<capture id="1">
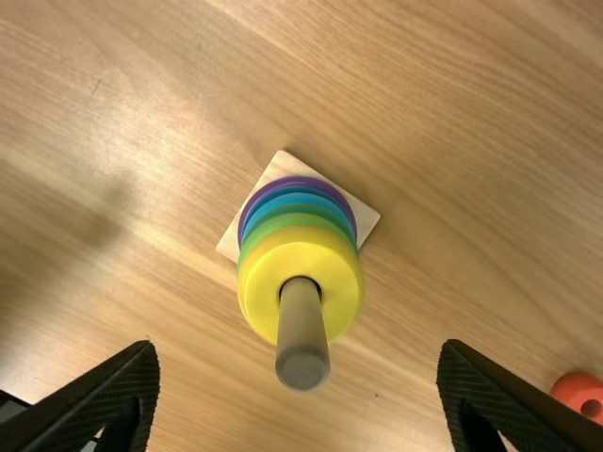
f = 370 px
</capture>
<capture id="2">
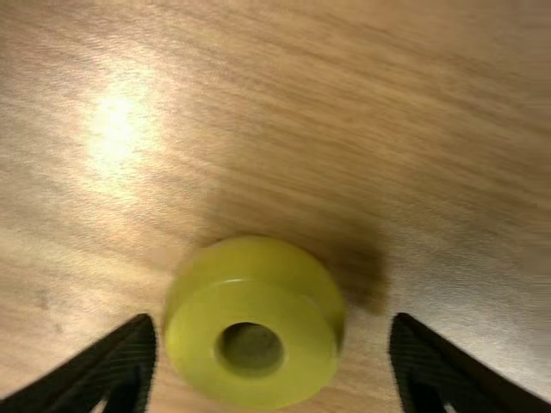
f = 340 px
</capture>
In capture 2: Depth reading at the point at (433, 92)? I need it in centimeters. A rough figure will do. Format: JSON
{"answer_cm": 8}
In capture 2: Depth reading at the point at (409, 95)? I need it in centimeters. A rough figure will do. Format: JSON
{"answer_cm": 8}
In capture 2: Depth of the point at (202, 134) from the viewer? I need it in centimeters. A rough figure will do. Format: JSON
{"answer_cm": 8}
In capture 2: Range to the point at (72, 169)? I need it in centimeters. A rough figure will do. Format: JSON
{"answer_cm": 9}
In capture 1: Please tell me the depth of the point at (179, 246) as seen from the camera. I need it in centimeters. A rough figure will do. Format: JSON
{"answer_cm": 27}
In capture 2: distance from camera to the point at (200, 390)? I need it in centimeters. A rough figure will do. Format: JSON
{"answer_cm": 9}
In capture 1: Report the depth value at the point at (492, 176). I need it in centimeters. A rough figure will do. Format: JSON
{"answer_cm": 27}
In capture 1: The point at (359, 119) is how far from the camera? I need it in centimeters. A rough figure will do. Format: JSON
{"answer_cm": 26}
